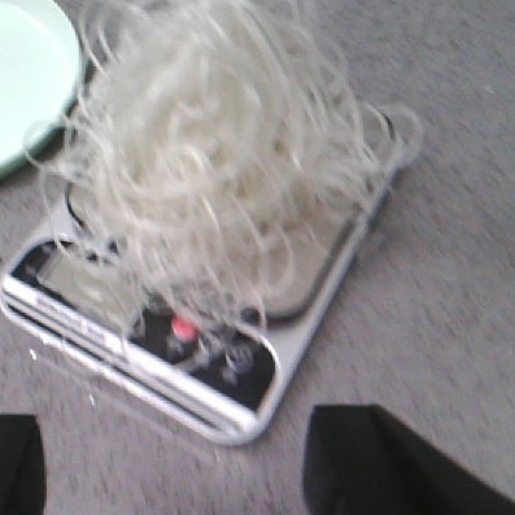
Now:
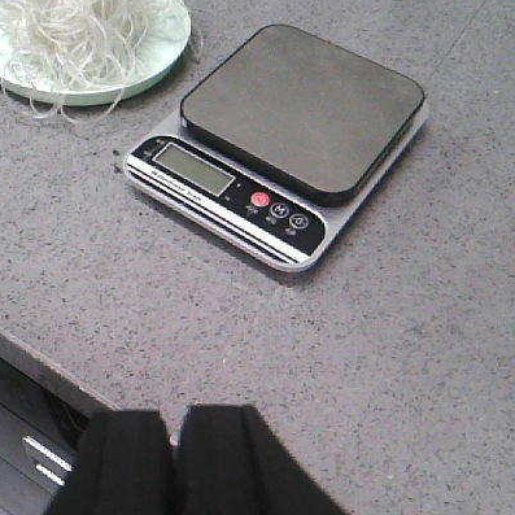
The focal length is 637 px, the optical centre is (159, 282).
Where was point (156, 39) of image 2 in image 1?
[40, 80]
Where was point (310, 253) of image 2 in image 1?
[259, 408]
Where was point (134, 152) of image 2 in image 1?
[13, 271]
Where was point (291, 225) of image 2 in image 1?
[229, 365]
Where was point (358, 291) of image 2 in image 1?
hidden
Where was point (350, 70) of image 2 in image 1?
hidden
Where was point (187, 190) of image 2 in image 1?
[85, 324]
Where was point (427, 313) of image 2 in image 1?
hidden
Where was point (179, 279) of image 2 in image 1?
[88, 457]
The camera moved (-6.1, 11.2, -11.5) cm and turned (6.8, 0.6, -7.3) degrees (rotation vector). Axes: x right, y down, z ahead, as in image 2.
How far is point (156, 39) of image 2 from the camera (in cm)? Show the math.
In image 1: (40, 80)
Lens distortion: small
Without the rotation = (40, 80) rotated by (-6.8, -0.6, 7.3) degrees = (58, 147)
Disparity in y = 147 - 39 = 108 px
Pixels from centre = 147 - 282 = -135 px
Depth = (focal length * move down - pixels from centre * move ahead) / disparity = (637 * 11.2 - (-135) * (-11.5)) / 108 = (7134.4 - 1552.5) / 108 = 5581.9 / 108 = 51.7 cm
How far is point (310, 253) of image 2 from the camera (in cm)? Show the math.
In image 1: (259, 408)
Lens distortion: small
Without the rotation = (259, 408) rotated by (-6.8, -0.6, 7.3) degrees = (233, 500)
Disparity in y = 500 - 253 = 247 px
Pixels from centre = 500 - 282 = 218 px
Depth = (focal length * move down - pixels from centre * move ahead) / disparity = (637 * 11.2 - 218 * (-11.5)) / 247 = (7134.4 - (-2507)) / 247 = 9641.4 / 247 = 39.0 cm
